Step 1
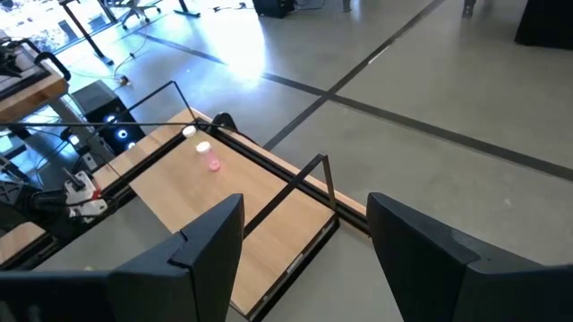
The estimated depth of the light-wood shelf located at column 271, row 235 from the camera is 457 millimeters.
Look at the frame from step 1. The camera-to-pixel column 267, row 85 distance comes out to 2475 millimeters.
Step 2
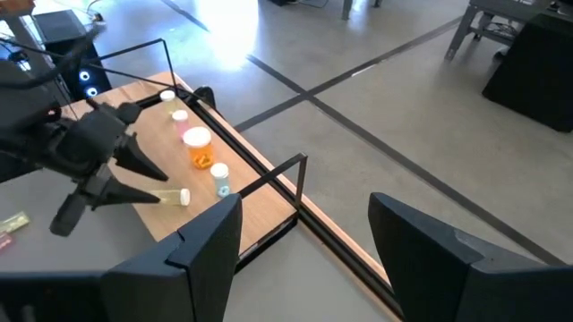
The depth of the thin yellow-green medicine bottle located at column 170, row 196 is 478 millimeters.
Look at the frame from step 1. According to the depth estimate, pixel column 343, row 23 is 2937 millimeters from the camera.
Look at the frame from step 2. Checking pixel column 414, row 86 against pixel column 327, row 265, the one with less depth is pixel column 327, row 265.
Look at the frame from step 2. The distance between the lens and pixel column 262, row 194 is 489 millimeters.
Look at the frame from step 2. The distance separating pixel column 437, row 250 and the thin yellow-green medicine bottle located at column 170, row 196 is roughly 467 millimeters.
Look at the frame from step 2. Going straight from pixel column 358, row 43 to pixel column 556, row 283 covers 3021 millimeters.
